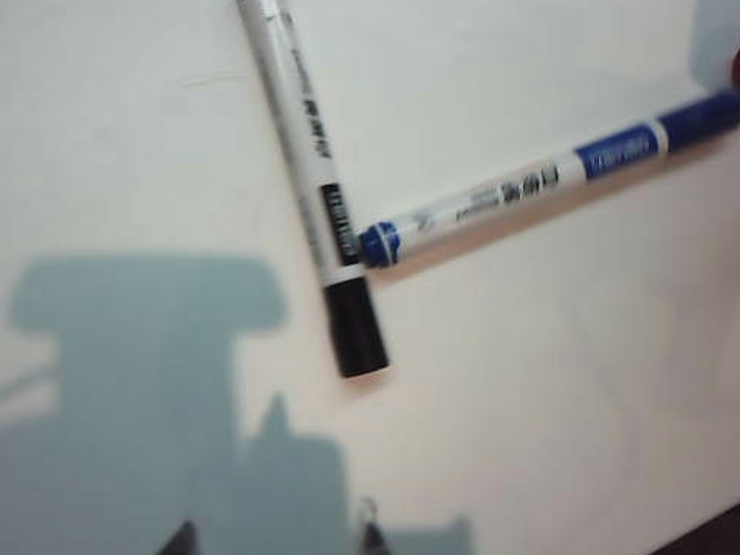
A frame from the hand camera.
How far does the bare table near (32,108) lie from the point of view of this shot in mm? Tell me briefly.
Roughly 232mm from the viewpoint.
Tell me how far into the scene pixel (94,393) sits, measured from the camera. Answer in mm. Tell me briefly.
It's about 223mm away.
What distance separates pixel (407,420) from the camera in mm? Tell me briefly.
Close to 235mm.
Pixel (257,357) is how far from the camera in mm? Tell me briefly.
Approximately 231mm.
